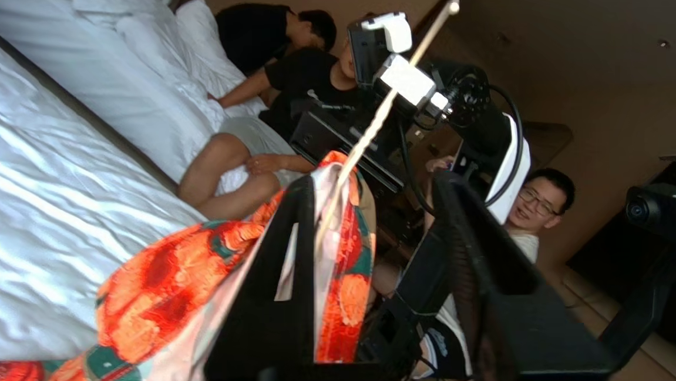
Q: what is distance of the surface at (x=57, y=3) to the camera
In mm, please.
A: In this image, the depth of the surface at (x=57, y=3) is roughly 1309 millimeters.
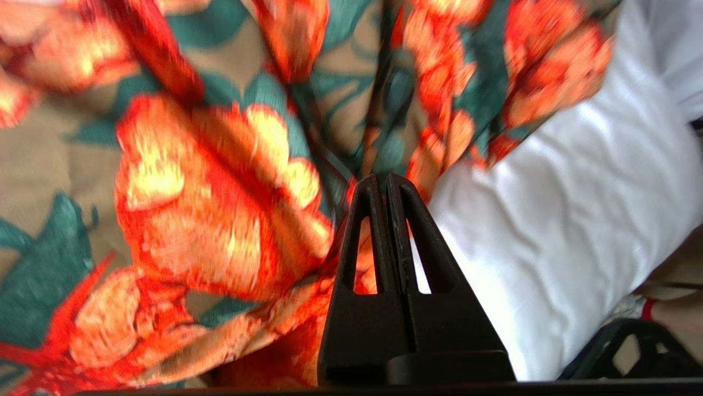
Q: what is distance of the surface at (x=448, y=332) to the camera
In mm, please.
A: In this image, the depth of the surface at (x=448, y=332) is roughly 74 millimeters.
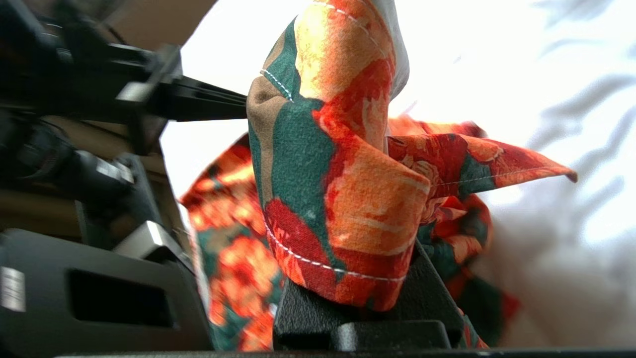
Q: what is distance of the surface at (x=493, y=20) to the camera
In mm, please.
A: In this image, the depth of the surface at (x=493, y=20) is roughly 354 millimeters.
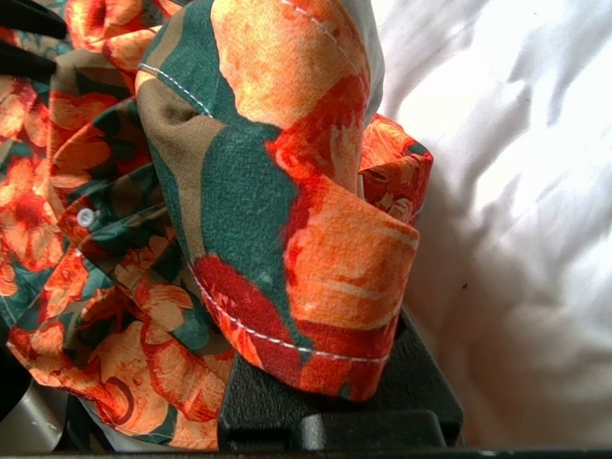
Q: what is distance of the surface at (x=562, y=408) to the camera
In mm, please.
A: In this image, the depth of the surface at (x=562, y=408) is roughly 221 millimeters.
